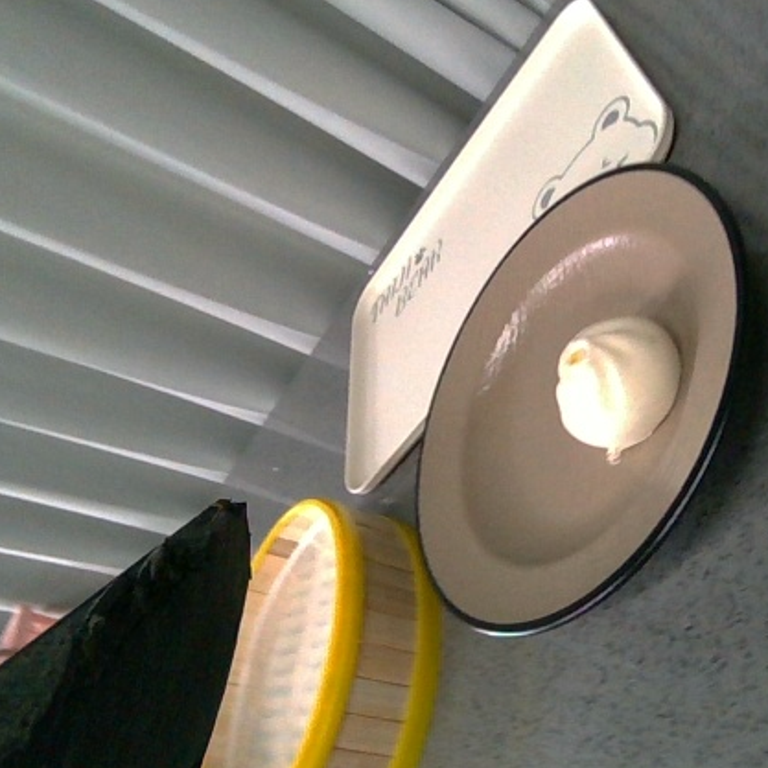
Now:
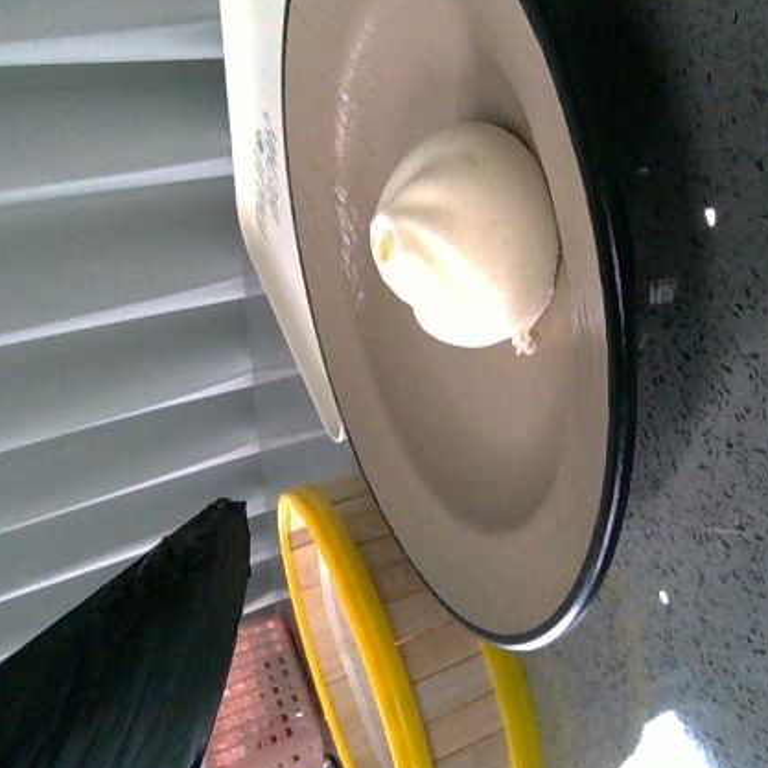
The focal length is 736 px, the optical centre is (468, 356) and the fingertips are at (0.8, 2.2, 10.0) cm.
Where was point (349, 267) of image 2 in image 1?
[488, 366]
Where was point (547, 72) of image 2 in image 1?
[734, 316]
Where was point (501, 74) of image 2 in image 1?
[686, 309]
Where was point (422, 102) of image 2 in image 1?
[613, 298]
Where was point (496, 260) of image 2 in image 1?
[639, 397]
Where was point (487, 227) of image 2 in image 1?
[645, 376]
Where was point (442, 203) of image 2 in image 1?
[627, 352]
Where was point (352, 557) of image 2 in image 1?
[358, 563]
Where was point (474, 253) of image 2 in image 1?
[631, 386]
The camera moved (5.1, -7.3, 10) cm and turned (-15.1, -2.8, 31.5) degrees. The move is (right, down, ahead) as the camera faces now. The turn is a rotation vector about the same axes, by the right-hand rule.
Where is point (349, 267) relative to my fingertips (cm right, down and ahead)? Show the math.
Same point in image 1: (488, 366)
Lens distortion: small
Corrected for the turn = (488, 366) rotated by (15.1, 2.8, -31.5) degrees = (473, 155)
Shift in x = 473 - 349 = 124 px
Pixels from centre = 473 - 468 = 5 px
Depth = (focal length * move right - pixels from centre * move ahead) / shift = (736 * 5.1 - 5 * 10) / 124 = (3753.6 - 50) / 124 = 3703.6 / 124 = 29.9 cm
Right of the camera = (x - centre x) * depth / focal length = (349 - 468) * 29.9 / 736 = -4.8 cm
Down from the camera = (y - centre y) * depth / focal length = (267 - 356) * 29.9 / 736 = -3.6 cm
From the fingertips = (right, down, depth) - fingertips = (-4.8, -3.6, 29.9) - (0.8, 2.2, 10.0) = (-5.6, -5.8, 19.9) cm
Would the fingertips close on that exact spot? no
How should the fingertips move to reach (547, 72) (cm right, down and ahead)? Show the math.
Same point in image 1: (734, 316)
Lens distortion: small
Corrected for the turn = (734, 316) rotated by (15.1, 2.8, -31.5) degrees = (674, -40)
Shift in x = 674 - 547 = 127 px
Pixels from centre = 674 - 468 = 206 px
Depth = (focal length * move right - pixels from centre * move ahead) / shift = (736 * 5.1 - 206 * 10) / 127 = (3753.6 - 2060) / 127 = 1693.6 / 127 = 13.3 cm
Right of the camera = (x - centre x) * depth / focal length = (547 - 468) * 13.3 / 736 = 1.4 cm
Down from the camera = (y - centre y) * depth / focal length = (72 - 356) * 13.3 / 736 = -5.1 cm
From the fingertips = (right, down, depth) - fingertips = (1.4, -5.1, 13.3) - (0.8, 2.2, 10.0) = (0.6, -7.3, 3.3) cm
Would the fingertips close on that exact spot? no
